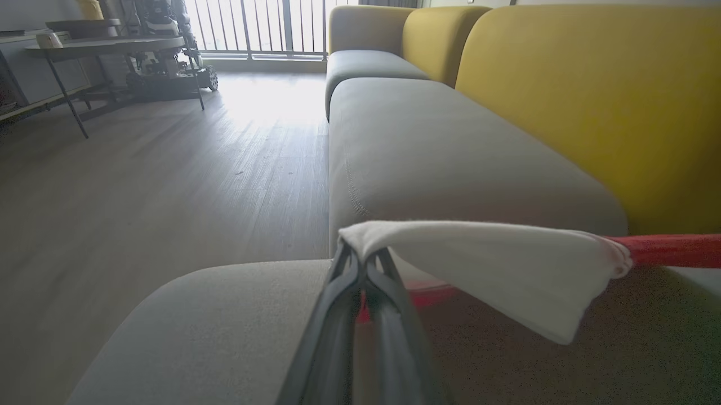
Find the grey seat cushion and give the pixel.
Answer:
(225, 327)

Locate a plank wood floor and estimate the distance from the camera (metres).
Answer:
[168,180], 1.105 metres

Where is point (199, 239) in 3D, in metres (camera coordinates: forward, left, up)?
(0.856, 0.498, -0.139)

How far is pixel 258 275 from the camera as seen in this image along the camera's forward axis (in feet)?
1.014

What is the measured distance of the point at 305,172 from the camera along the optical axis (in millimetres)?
1187

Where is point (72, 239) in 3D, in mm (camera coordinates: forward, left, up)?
(831, 903, -139)

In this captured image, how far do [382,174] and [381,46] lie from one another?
193.5 cm

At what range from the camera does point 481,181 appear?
1.671 ft

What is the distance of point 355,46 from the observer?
212.3 cm

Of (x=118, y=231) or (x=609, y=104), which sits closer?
(x=609, y=104)

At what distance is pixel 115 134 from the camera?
1.439 metres

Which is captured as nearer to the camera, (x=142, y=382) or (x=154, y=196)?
(x=142, y=382)

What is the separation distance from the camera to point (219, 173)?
1.159 meters

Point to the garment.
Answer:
(495, 270)

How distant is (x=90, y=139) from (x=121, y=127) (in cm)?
17.3

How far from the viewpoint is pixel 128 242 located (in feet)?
2.758

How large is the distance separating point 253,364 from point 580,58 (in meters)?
0.901

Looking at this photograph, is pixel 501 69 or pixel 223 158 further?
pixel 223 158

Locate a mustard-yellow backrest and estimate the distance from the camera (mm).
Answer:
(591, 100), 618 mm

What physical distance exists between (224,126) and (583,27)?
162.8cm

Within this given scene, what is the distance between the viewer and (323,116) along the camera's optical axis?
1753 mm
